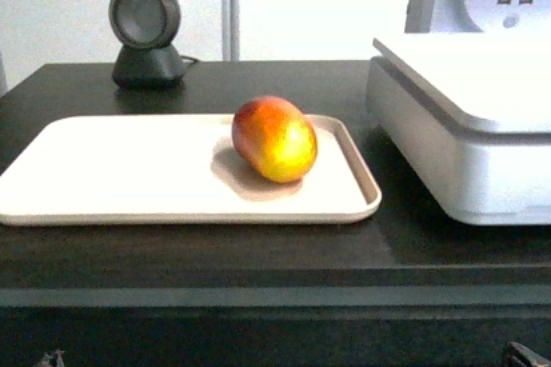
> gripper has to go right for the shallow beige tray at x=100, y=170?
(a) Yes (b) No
b
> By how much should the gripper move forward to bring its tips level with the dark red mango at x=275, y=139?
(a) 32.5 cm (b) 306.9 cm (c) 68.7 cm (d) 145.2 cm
a
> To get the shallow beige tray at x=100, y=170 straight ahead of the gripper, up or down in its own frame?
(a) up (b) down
b
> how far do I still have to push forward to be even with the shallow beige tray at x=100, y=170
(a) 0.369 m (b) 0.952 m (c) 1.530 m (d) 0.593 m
a
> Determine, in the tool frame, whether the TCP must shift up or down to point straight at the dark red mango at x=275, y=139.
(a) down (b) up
a
